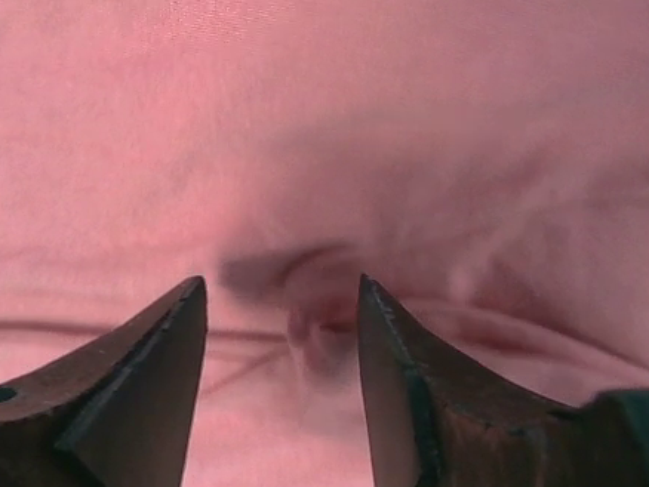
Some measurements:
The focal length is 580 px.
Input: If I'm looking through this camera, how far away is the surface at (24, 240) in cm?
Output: Its depth is about 16.7 centimeters.
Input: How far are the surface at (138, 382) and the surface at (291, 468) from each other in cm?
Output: Best guess: 12.0 centimeters.
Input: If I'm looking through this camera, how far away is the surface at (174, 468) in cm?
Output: Somewhere near 11.6 centimeters.
